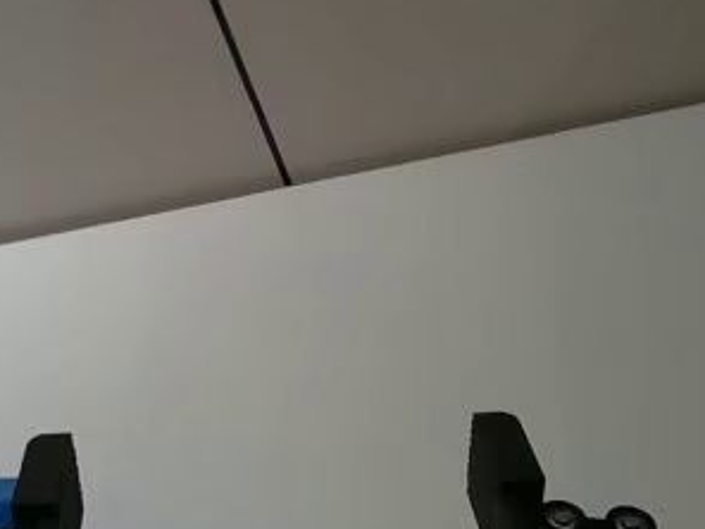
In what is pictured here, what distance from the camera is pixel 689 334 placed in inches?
16.81

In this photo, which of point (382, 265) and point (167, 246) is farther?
point (167, 246)

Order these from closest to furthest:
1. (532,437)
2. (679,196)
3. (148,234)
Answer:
(532,437) < (679,196) < (148,234)

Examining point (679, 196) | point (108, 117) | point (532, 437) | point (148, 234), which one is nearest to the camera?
point (532, 437)

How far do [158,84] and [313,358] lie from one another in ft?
0.570

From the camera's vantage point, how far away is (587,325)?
1.454ft

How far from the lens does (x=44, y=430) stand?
0.478 m

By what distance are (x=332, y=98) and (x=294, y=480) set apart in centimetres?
20.9

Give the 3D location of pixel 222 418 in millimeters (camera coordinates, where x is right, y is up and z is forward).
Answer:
(-64, -74, 456)

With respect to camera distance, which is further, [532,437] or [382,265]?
[382,265]

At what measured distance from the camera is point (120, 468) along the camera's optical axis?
1.478 ft

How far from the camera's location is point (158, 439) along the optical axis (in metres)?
0.456

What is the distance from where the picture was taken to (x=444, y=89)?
0.513 m

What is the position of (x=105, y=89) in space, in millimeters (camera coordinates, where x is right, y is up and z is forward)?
(-138, 98, 508)

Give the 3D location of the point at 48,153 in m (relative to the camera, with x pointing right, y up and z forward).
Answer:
(-0.182, 0.066, 0.543)

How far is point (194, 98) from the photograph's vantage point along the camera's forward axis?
20.22 inches

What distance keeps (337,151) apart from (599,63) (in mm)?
149

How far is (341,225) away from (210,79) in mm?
108

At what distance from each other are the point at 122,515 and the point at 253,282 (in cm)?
14.2

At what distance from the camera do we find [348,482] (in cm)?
41.8

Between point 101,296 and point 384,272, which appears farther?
point 101,296

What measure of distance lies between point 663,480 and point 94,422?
267 mm

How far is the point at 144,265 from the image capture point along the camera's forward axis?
539mm
